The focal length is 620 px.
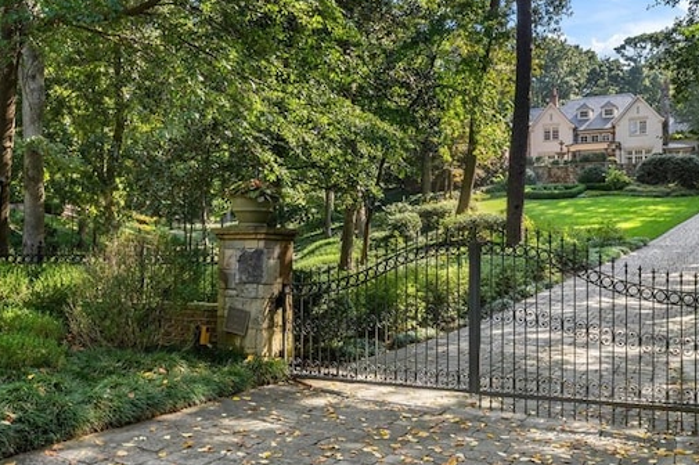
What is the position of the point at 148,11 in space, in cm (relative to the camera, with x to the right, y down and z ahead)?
(-265, -293, 835)

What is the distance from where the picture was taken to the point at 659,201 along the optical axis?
2912 cm

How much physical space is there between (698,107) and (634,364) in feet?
163

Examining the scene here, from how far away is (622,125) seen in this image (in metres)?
49.7

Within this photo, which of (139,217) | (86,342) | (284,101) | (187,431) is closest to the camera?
(187,431)

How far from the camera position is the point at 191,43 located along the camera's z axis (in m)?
8.18

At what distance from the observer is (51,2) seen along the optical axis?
6.28 metres

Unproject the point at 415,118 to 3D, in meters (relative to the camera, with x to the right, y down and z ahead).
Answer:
(1.28, -2.20, 11.89)

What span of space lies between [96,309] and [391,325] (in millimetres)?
4301

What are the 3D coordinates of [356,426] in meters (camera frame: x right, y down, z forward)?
(0.06, 1.68, 5.38)

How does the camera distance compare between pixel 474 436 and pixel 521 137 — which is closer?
pixel 474 436

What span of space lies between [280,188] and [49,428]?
4.68m

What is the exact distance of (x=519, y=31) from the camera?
14442mm

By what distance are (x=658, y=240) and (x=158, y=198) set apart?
15347 mm

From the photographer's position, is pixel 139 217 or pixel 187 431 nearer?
pixel 187 431

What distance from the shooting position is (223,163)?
11.9 metres

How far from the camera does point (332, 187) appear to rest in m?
10.6

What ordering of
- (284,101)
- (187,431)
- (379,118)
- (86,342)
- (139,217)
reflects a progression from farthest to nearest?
(139,217)
(379,118)
(284,101)
(86,342)
(187,431)

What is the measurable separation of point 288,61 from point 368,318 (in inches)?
157

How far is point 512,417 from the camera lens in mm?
5867

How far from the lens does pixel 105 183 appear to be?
45.7 feet

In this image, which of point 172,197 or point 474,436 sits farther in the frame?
point 172,197

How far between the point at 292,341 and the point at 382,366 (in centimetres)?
134
